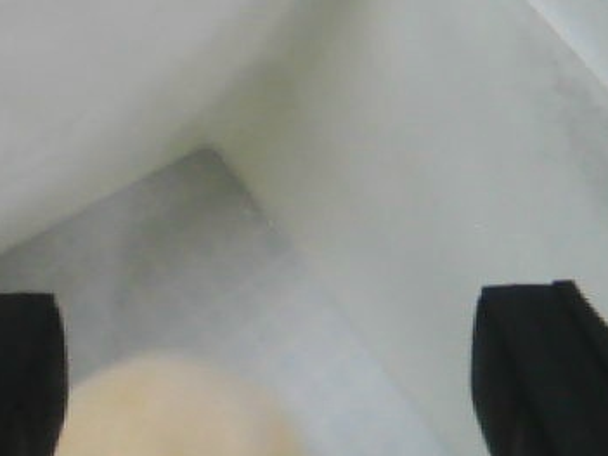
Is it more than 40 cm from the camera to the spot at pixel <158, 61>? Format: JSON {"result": false}
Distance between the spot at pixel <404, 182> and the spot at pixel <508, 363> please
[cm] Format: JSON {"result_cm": 28.5}
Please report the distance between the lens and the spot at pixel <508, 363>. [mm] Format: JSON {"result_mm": 99}
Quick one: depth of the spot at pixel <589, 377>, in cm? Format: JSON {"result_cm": 9.4}
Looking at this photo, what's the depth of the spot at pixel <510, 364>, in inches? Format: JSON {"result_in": 3.9}
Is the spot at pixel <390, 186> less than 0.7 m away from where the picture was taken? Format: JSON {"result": true}
